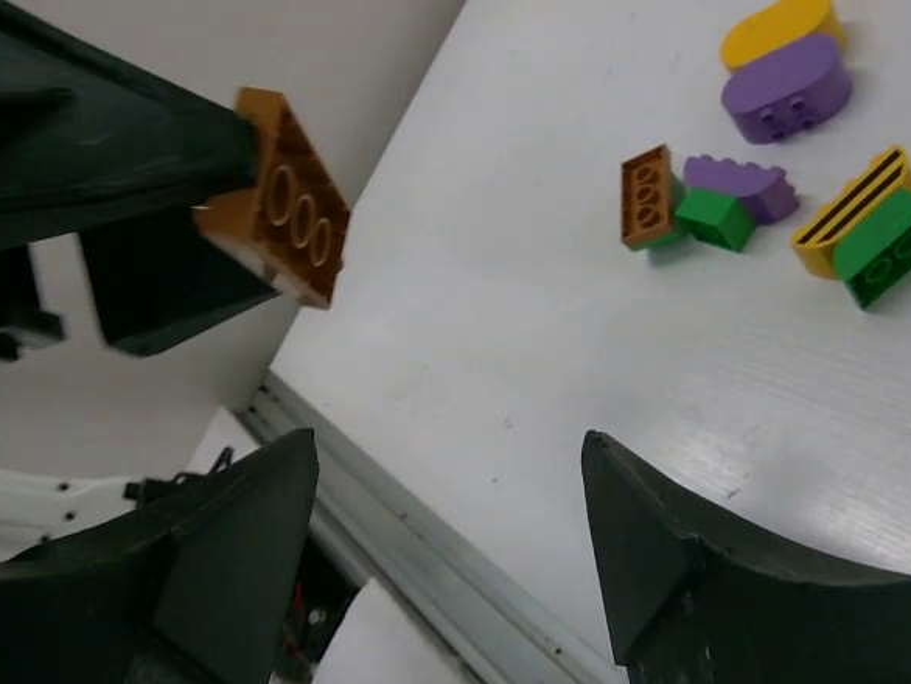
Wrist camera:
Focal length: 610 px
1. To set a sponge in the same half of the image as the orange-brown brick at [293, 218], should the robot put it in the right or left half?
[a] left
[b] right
a
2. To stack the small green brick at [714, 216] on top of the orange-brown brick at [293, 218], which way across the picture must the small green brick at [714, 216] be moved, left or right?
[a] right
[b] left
b
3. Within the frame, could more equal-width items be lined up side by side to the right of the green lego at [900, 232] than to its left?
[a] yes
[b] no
b
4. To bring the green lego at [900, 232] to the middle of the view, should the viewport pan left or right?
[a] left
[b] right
b
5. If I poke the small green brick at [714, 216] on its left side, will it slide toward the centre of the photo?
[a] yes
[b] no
b
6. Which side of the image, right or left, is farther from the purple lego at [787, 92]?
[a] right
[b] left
b
